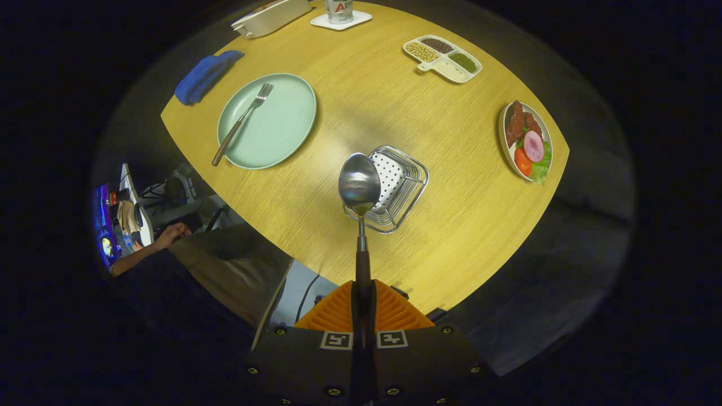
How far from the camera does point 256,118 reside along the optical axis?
26.0cm

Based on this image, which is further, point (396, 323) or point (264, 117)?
point (264, 117)

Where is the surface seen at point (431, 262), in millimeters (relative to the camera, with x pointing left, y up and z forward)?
(-135, -123, 350)

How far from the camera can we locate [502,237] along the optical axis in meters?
0.330

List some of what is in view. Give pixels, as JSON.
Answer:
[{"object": "spoon", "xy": [360, 188]}, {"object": "wire cutlery holder", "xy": [403, 192]}]

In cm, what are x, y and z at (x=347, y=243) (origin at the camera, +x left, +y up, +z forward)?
(3.2, -7.0, 33.3)

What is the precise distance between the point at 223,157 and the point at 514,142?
0.591 m

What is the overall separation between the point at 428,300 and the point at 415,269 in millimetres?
123

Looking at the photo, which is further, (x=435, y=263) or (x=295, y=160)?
(x=435, y=263)

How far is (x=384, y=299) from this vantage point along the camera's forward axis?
109mm

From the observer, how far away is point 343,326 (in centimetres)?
7.9

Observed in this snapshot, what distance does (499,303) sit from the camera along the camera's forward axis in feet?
1.374

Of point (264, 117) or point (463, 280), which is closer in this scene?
point (264, 117)

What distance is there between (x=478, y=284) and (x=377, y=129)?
0.458 metres

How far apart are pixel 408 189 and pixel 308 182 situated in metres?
0.170

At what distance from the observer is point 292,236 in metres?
0.328

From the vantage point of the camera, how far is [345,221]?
32.2cm

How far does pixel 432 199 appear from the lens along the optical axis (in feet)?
1.029
